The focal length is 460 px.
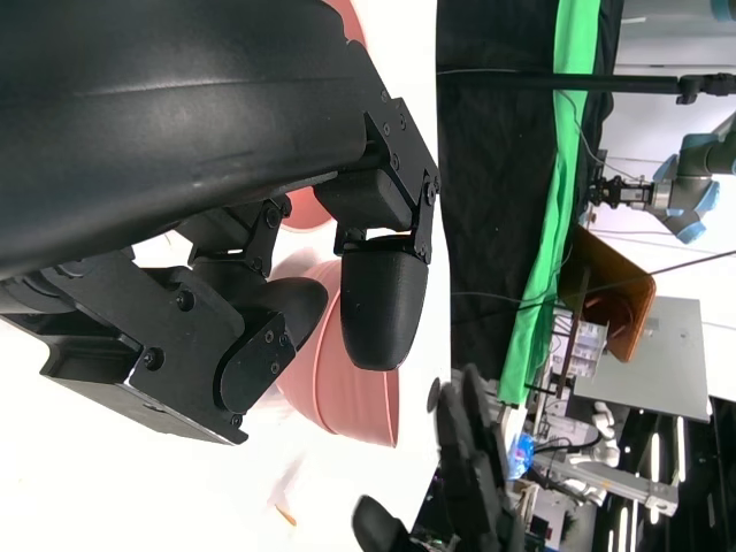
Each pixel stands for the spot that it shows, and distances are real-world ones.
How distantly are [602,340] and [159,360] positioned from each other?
1090 millimetres

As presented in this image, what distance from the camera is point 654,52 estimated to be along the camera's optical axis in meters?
1.557

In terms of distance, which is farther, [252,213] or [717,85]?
[717,85]

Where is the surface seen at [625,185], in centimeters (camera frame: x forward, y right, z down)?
(120.2, 66.6, -24.1)

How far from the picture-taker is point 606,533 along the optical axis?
13.318 ft

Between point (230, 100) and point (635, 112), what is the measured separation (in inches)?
80.94

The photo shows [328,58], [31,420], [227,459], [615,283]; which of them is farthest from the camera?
[615,283]

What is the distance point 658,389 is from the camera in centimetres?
137.9

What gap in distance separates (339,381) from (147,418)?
15.9 centimetres

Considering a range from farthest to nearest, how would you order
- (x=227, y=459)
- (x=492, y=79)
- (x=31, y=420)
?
(x=492, y=79)
(x=227, y=459)
(x=31, y=420)

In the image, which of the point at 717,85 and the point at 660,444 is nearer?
the point at 717,85

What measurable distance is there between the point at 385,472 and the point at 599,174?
3.577 ft

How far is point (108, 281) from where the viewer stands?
0.231ft

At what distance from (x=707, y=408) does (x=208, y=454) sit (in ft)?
4.930

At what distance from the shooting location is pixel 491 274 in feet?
3.168

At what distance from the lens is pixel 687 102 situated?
0.641 metres

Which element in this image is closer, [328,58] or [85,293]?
[85,293]

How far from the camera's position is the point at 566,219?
1.008 metres

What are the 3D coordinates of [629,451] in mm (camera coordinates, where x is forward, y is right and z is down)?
(4473, 2529, 1737)

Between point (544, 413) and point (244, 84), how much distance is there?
3848mm

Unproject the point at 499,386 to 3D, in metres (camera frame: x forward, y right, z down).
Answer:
(1.133, 0.312, 0.276)

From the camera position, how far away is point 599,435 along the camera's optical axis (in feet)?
8.535

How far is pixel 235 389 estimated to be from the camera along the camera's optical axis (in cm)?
9.6
